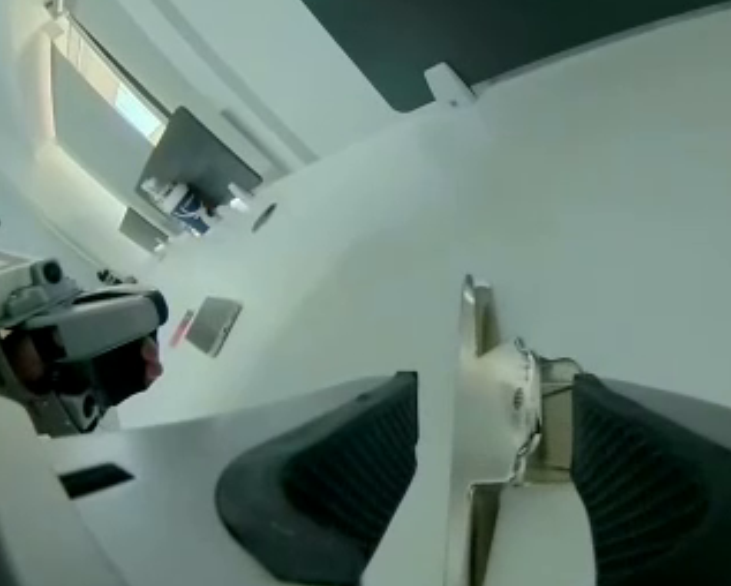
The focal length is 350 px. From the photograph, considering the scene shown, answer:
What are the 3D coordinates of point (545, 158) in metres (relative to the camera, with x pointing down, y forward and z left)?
(-0.104, 0.233, -0.138)

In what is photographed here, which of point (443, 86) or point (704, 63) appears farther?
point (443, 86)

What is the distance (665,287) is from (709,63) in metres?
0.204

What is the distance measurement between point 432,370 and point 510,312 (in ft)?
0.207

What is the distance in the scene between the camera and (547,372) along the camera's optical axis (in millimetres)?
164

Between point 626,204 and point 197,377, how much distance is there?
1.802 feet

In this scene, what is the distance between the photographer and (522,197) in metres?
0.234

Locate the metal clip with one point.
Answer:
(466,527)

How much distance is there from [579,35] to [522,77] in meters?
0.087

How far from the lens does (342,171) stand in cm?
53.8

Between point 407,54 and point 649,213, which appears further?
point 407,54

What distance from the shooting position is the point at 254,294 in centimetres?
51.5

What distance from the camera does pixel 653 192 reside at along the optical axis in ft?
0.496

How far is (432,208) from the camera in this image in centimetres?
31.2

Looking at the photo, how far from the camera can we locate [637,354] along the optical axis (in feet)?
0.435

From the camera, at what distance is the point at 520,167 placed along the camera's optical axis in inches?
9.82

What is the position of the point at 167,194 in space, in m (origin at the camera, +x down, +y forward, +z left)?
(-0.266, 1.066, 0.629)
